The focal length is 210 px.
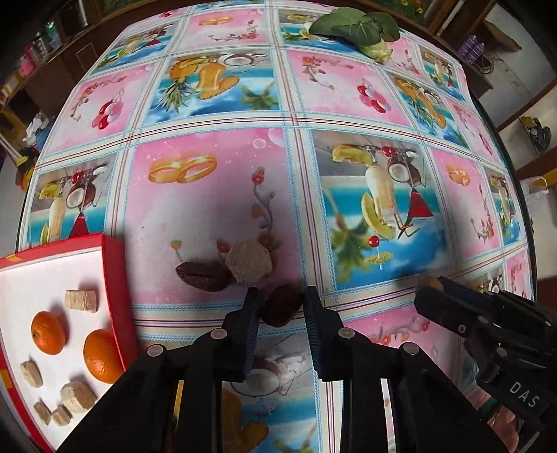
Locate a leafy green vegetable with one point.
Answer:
[355, 29]

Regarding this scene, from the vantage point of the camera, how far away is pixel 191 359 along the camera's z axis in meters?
0.061

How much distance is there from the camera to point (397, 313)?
13.7cm

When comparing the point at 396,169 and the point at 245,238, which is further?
the point at 396,169

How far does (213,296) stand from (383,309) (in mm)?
116

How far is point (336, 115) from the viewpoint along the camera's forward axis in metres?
0.173

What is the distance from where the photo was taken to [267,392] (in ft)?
0.371

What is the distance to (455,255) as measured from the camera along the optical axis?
0.158 metres

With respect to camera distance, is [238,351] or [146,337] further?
[146,337]

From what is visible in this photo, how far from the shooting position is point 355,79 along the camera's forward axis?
197mm

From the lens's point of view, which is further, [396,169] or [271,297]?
[396,169]

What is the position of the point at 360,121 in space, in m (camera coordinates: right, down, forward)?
(0.077, -0.112, 0.176)

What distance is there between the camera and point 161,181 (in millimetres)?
137

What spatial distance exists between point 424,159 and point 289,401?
0.248 m

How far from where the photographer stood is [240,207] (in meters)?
0.140

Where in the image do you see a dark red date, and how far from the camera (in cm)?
(281, 308), 12.0 cm

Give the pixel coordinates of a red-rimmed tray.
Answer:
[115, 278]

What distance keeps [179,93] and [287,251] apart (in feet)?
0.604

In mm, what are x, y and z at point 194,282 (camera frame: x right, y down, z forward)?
(-53, 27, 123)

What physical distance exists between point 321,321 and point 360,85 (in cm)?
25.3
